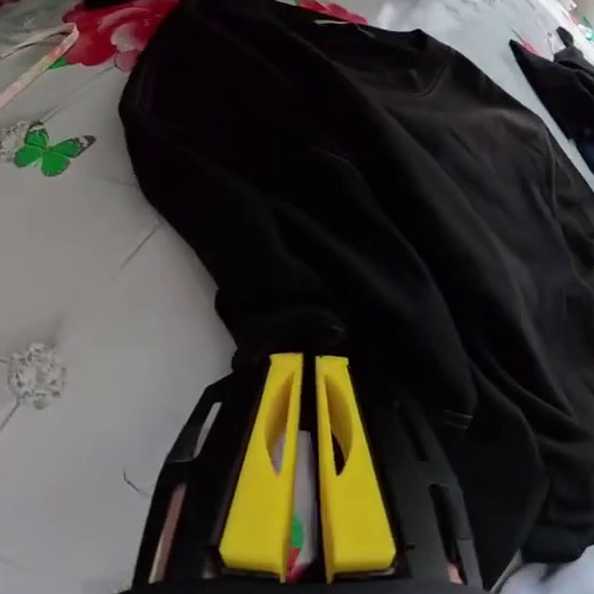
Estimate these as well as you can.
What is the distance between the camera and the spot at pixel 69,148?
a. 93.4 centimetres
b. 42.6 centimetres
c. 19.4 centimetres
c
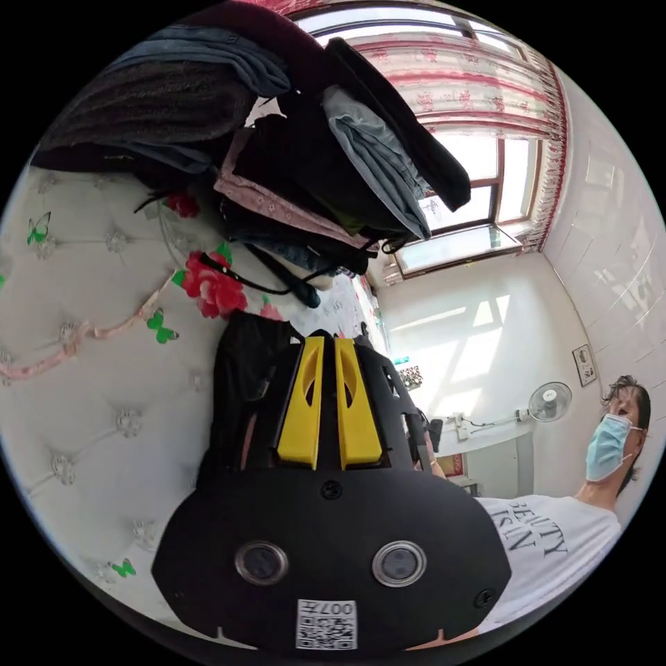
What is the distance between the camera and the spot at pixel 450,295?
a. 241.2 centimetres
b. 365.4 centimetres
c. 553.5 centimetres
a
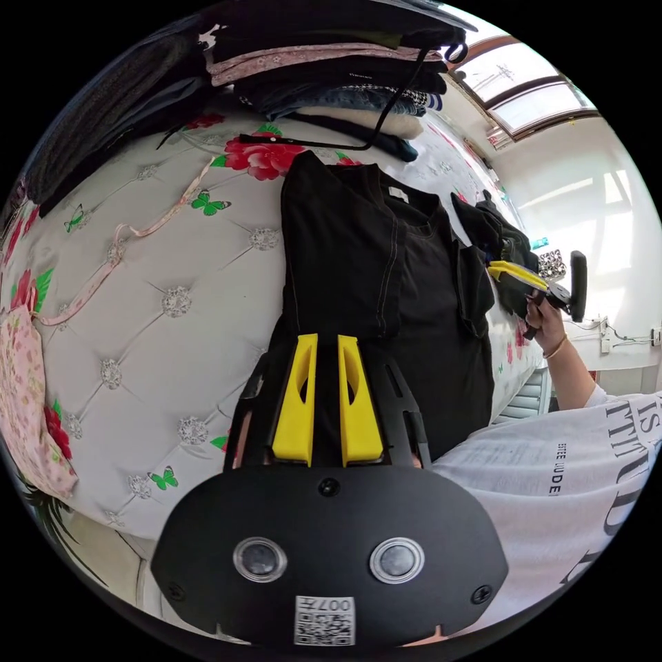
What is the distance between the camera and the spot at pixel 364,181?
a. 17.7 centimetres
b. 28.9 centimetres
b
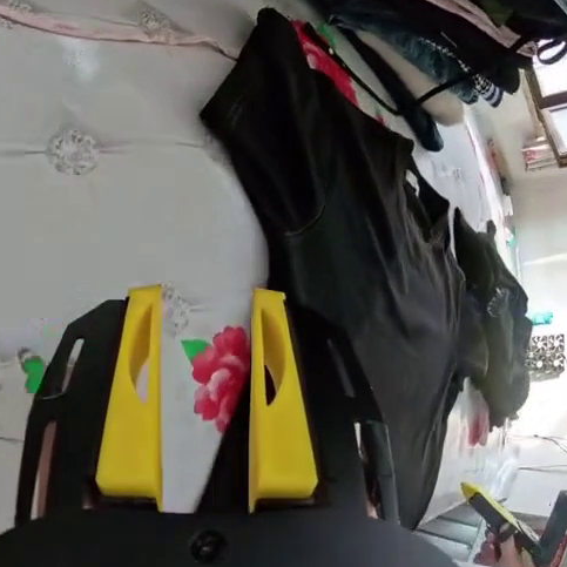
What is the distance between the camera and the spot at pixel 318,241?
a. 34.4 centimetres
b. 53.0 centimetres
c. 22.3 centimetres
a
